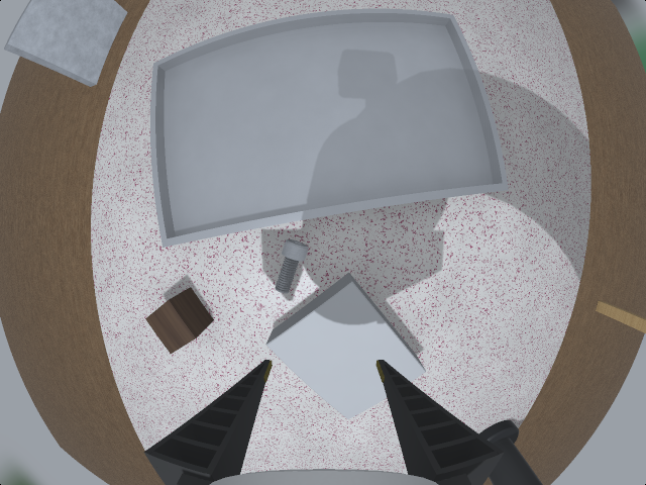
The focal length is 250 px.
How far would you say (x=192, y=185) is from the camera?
19.1 centimetres

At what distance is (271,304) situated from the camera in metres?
0.205

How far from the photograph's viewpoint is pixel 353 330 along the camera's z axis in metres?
0.177

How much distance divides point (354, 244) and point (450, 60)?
201 mm

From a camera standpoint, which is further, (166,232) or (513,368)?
(513,368)

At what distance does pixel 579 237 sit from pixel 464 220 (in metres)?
0.194

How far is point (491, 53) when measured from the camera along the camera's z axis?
17.1 cm

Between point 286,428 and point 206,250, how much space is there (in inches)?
8.31

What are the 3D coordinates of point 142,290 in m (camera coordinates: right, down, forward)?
(-0.184, 0.049, 0.207)

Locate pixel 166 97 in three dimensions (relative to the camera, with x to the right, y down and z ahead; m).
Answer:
(-0.152, -0.140, 0.180)

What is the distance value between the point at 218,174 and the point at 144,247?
0.107 m

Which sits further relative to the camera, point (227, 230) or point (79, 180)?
point (79, 180)

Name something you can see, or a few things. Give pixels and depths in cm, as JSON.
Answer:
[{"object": "bolt", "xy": [290, 264], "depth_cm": 18.7}, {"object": "box", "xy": [343, 348], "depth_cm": 17.9}, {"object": "tray", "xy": [318, 121], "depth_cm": 18.3}, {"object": "cube", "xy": [180, 320], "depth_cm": 17.0}]

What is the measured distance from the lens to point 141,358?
0.218m

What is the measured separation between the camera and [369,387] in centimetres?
18.3

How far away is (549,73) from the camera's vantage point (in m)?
0.168

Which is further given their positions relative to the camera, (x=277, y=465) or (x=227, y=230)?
(x=277, y=465)

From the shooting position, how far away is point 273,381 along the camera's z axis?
8.47 inches
